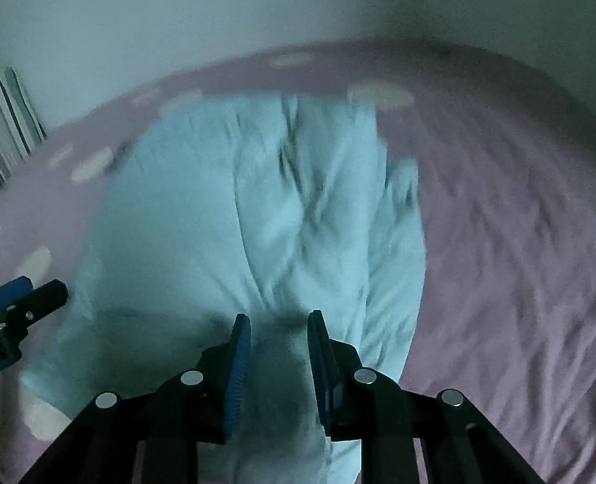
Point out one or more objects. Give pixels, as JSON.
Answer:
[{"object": "bed", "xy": [537, 265]}, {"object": "jacket", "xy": [277, 228]}]

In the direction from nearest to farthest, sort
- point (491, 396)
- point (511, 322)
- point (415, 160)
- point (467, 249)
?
point (491, 396) < point (511, 322) < point (467, 249) < point (415, 160)

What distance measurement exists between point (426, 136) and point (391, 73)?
24.8 cm

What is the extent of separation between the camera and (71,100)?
30.13 inches

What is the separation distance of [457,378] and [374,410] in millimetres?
128

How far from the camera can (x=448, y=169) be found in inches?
11.01

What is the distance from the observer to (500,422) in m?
0.12

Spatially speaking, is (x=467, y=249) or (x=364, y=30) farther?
(x=364, y=30)

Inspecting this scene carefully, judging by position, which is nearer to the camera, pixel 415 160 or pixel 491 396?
pixel 491 396

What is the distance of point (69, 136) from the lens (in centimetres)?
66.4

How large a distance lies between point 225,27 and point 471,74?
660 mm

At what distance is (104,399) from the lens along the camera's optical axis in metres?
0.06

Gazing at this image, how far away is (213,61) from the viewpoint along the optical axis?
2.420 ft

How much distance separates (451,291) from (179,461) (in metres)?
0.20

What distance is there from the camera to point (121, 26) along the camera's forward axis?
60.6 cm

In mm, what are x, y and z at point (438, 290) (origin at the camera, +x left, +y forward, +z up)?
(-103, 195, -34)

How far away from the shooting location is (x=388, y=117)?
362 mm

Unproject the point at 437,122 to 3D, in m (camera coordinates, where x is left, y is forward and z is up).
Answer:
(-0.191, 0.345, 0.163)
